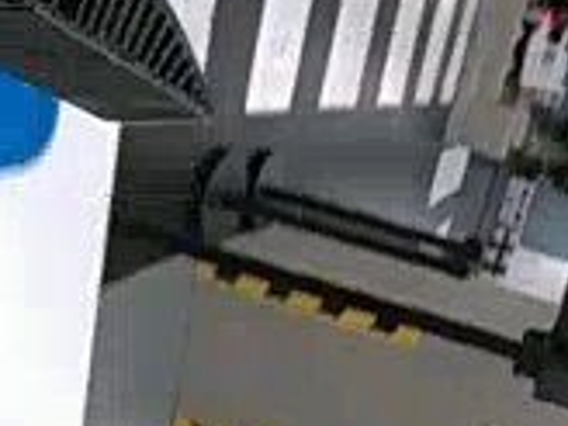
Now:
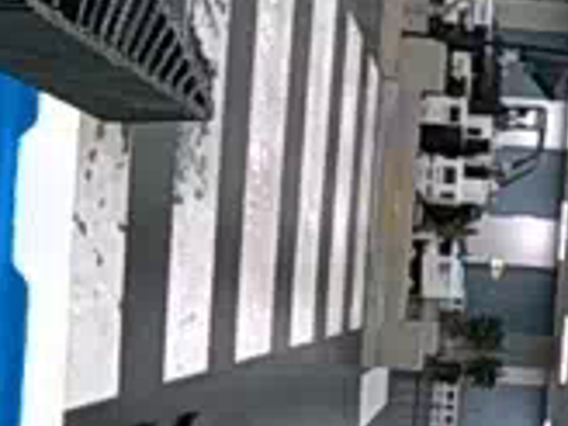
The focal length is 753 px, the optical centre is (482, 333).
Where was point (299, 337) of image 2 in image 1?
[387, 97]
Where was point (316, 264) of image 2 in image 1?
[419, 23]
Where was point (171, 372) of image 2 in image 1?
[253, 102]
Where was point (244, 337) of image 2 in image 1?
[331, 84]
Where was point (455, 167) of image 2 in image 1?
out of view
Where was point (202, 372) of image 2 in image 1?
[284, 110]
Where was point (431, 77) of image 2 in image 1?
out of view
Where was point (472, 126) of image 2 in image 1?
out of view
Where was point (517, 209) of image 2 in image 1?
out of view
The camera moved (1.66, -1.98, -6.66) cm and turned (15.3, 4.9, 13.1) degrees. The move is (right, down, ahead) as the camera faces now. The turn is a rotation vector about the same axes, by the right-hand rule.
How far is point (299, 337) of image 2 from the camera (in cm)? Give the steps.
In image 1: (387, 97)
Lens distortion: small
Corrected for the turn = (387, 97) rotated by (-15.3, -4.9, -13.1) degrees = (299, 336)
Shift in y = 336 − 337 = -1 px, too small to triangulate
Estimated depth ≈ 439.0 cm
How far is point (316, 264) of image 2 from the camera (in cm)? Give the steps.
In image 1: (419, 23)
Lens distortion: small
Corrected for the turn = (419, 23) rotated by (-15.3, -4.9, -13.1) degrees = (317, 263)
Shift in x = 317 − 316 = 1 px, too small to triangulate
Estimated depth ≈ 469.9 cm
